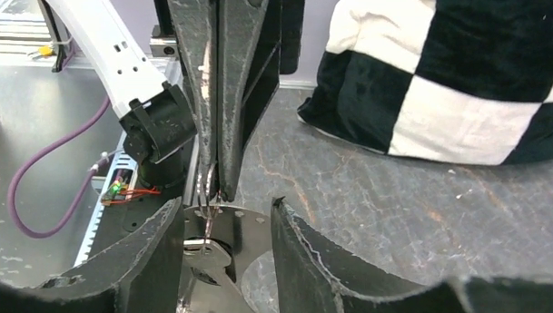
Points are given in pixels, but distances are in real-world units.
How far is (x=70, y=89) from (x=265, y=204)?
1.380 ft

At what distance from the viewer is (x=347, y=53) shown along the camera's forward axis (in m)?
0.598

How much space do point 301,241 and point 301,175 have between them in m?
0.486

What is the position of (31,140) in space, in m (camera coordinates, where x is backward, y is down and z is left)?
(-0.579, -0.026, 0.387)

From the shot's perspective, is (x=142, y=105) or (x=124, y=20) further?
(x=124, y=20)

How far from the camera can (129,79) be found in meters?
0.428

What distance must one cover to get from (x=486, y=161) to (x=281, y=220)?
56.6 cm

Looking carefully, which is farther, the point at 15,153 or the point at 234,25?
the point at 15,153

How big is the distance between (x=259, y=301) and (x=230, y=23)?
0.373 metres

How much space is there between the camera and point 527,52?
0.491 m

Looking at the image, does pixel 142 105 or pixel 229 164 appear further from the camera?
pixel 142 105

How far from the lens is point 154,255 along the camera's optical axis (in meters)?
0.090

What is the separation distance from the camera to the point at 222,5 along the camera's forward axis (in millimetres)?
148

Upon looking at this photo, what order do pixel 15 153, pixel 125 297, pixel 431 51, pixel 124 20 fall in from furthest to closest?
pixel 124 20 > pixel 15 153 > pixel 431 51 > pixel 125 297

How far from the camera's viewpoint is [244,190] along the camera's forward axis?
1.831 ft

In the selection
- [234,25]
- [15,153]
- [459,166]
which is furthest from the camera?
[459,166]

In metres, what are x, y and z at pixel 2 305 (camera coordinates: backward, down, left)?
(-0.033, 0.014, 0.026)

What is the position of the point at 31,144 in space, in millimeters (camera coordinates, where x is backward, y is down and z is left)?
(-573, -19, 383)

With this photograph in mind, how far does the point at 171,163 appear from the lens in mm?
511

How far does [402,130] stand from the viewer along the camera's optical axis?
58.9cm

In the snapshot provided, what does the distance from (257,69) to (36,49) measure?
76.6 centimetres

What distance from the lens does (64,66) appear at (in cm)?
71.2

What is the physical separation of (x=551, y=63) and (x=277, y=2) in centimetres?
46.4
